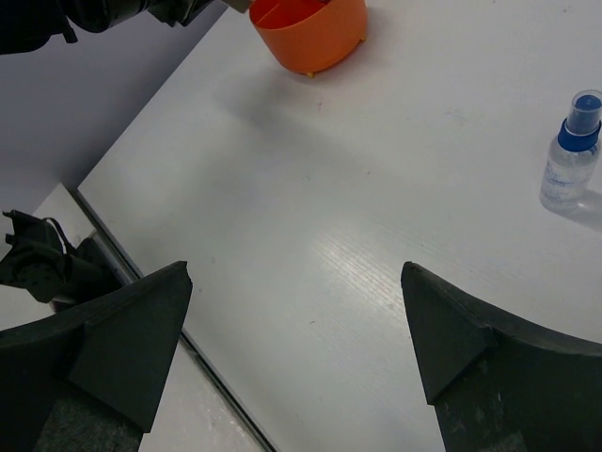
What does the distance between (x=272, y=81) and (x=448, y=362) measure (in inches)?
21.43

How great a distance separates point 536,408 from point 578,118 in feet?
0.772

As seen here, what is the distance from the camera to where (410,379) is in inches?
12.61

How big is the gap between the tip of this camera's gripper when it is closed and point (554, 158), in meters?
0.232

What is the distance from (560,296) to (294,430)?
26.1cm

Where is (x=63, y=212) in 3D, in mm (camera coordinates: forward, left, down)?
(663, 446, -20)

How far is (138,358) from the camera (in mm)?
105

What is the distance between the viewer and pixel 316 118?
49.7 cm

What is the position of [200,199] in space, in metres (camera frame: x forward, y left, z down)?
(0.529, 0.156, -0.035)

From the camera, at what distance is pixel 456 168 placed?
38.2 centimetres

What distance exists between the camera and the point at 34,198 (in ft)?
2.254

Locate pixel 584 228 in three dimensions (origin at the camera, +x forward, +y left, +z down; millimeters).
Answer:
(310, -234, 4)

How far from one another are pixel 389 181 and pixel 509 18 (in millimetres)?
245

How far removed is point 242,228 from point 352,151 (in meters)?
0.169

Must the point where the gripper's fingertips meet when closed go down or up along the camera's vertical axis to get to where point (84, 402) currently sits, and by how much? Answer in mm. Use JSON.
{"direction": "down", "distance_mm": 20}

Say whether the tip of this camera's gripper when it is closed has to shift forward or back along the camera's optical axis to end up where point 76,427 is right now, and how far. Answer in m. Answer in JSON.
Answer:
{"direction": "back", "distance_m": 0.071}

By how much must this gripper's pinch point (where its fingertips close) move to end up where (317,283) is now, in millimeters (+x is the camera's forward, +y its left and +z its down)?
(247, -15, 46)

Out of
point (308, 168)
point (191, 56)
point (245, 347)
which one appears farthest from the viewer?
point (191, 56)

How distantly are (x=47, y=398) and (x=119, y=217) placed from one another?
0.585 m

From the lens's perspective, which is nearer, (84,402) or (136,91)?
(84,402)

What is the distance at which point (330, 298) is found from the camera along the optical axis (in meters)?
0.383

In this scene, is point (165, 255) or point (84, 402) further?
point (165, 255)

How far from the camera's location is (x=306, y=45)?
469 millimetres

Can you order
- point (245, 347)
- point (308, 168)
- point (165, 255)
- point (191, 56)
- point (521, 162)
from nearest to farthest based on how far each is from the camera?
1. point (521, 162)
2. point (245, 347)
3. point (308, 168)
4. point (165, 255)
5. point (191, 56)

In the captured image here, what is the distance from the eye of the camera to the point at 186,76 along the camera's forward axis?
2.240 ft

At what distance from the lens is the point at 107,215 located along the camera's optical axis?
61.1 centimetres

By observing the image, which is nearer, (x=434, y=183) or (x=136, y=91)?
(x=434, y=183)
